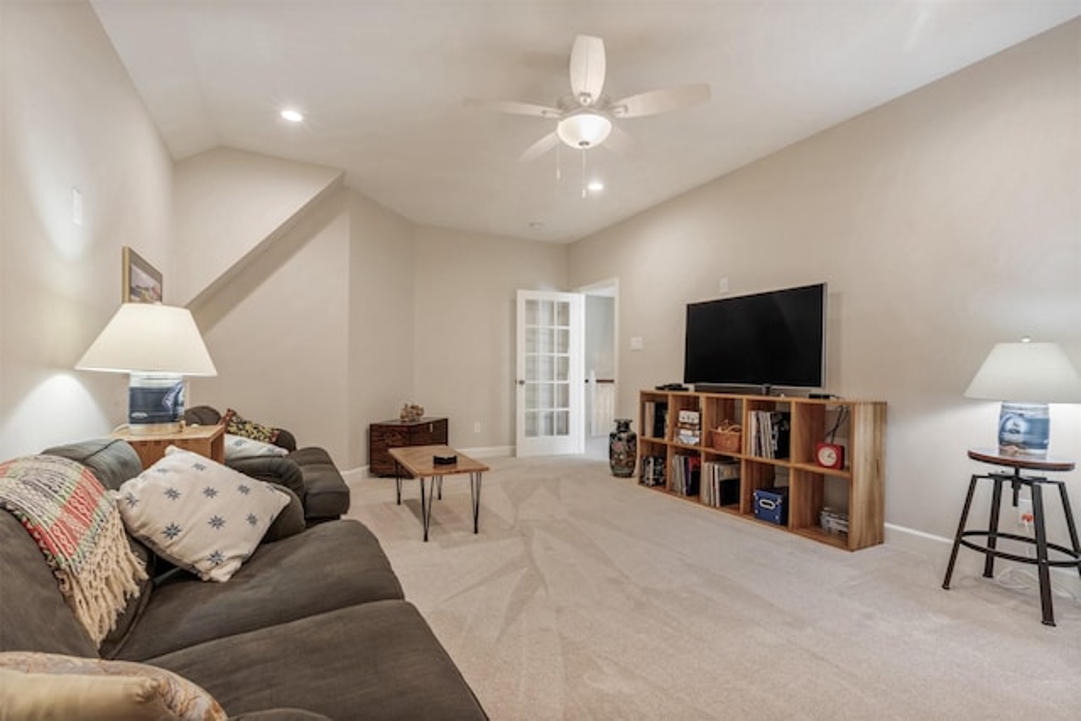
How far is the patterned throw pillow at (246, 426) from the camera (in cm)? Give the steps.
Edges: (221, 418), (276, 442)
Physical size: about 40.5 cm
Size in the image = sqrt((276 - 221)^2 + (442 - 418)^2) = 60 px
Focal length: about 500 px
Distance = focal length * physical size / size in the image = 500 * 40.5 / 60 = 337.5 cm
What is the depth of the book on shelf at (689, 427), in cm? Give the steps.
Edges: (688, 409), (688, 445)
Physical size: about 29.7 cm
Size in the image = 445 - 409 = 36 px
Distance = focal length * physical size / size in the image = 500 * 29.7 / 36 = 412.5 cm
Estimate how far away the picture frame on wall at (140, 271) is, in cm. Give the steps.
Edges: (129, 246), (129, 302)
Physical size: about 30.5 cm
Size in the image = 302 - 246 = 56 px
Distance = focal length * physical size / size in the image = 500 * 30.5 / 56 = 272.3 cm
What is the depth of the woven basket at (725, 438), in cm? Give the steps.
Edges: (710, 438), (741, 438)
Physical size: about 23.5 cm
Size in the image = 741 - 710 = 31 px
Distance = focal length * physical size / size in the image = 500 * 23.5 / 31 = 379.0 cm
